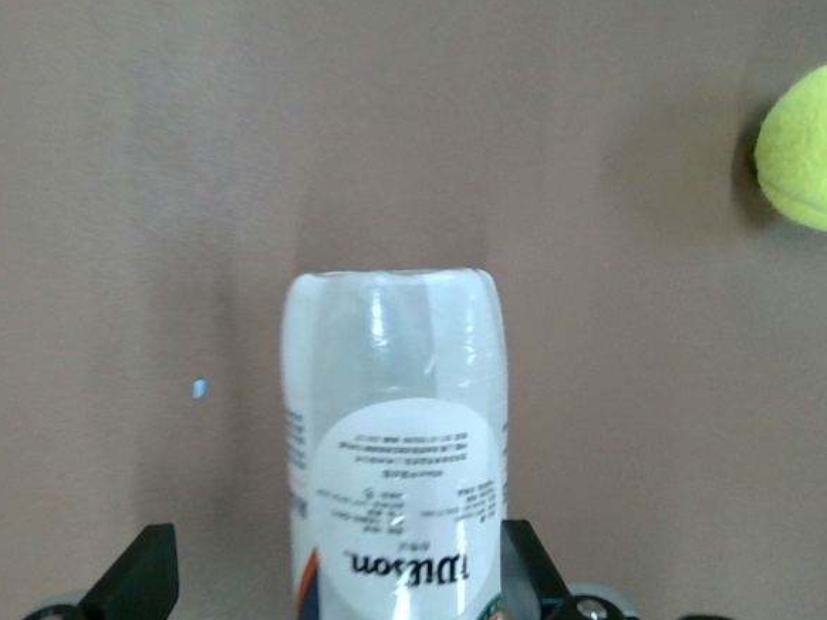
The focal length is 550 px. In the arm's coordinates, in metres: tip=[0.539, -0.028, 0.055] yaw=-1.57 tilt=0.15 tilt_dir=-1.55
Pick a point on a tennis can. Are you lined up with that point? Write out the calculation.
Tennis can: at (398, 499)
Where the gripper would land: (337, 523)
Offset right in the picture ≈ 0.018 m
Offset up in the picture ≈ 0.009 m
Picture right, in the arm's axes = (cos(yaw), sin(yaw)) = (cos(-1.57), sin(-1.57)) = (0.001, -1.000)
Picture up, in the arm's axes = (-sin(yaw), cos(yaw)) = (1.000, 0.001)
Move = offset right × picture right + offset up × picture up = 0.018 × (0.001, -1.000) + 0.009 × (1.000, 0.001) = (0.009, -0.018) m
New position = tip + move = (0.539, -0.028) + (0.009, -0.018) = (0.548, -0.046) m
Distance to move = √(0.009² + (-0.018)²) = 0.02012 m
Lined up (within 0.02 m)? 0.02012 ≥ 0.02, so no
